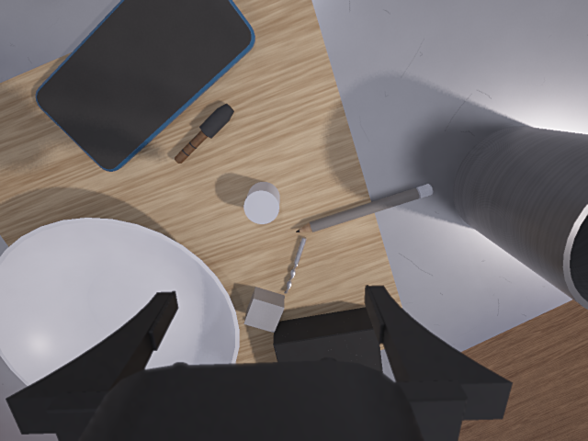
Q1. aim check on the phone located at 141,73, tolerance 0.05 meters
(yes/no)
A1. no

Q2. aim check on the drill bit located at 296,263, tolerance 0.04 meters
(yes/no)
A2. no

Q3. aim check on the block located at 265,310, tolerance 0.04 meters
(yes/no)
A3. no

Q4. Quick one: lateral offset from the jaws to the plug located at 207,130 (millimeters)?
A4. Just about 48 millimeters to the left.

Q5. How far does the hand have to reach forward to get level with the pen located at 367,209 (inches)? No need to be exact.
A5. About 5 inches, forward only.

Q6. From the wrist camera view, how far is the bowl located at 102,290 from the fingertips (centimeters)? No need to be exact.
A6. 21 centimeters, roughly.

